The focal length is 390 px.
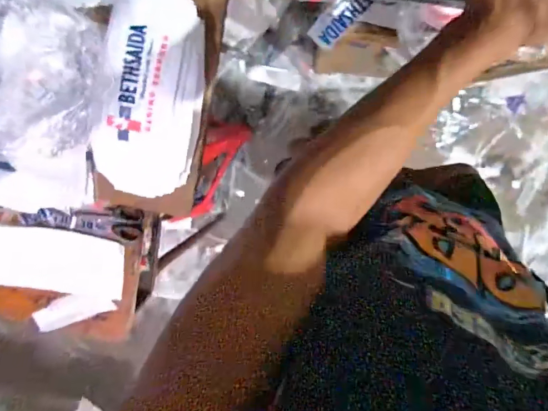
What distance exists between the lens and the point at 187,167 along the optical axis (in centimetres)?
60.9

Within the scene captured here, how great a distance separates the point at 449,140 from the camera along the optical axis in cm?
125.0

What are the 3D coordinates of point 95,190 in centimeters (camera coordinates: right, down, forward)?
(-29.1, -2.8, 65.4)

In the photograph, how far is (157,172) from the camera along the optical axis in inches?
23.24

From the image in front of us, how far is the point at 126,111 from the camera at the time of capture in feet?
1.779

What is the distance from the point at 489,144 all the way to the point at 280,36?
2.523 feet

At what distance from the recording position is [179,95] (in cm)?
53.3

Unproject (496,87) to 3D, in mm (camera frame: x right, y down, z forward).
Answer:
(716, -384, 1214)

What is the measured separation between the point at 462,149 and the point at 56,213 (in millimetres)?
1154

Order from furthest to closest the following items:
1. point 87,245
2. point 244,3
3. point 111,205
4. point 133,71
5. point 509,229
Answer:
point 509,229 > point 244,3 > point 87,245 > point 111,205 > point 133,71

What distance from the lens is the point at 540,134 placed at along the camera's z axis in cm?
119.7

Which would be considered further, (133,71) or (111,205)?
(111,205)

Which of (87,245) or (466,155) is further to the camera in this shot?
(466,155)

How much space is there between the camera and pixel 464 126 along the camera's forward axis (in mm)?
1231

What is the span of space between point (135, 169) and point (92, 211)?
0.153 meters

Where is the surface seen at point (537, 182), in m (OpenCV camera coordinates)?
(0.859, -0.080, 1.254)

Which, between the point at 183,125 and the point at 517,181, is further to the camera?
the point at 517,181

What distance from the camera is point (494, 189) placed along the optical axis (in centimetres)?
128.5

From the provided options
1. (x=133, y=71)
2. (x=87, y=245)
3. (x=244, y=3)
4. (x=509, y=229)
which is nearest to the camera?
(x=133, y=71)

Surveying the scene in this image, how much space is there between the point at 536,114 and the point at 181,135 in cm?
114.2

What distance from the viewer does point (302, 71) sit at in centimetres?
123.7

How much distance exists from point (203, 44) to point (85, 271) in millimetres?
618

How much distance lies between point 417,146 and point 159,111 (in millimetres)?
975
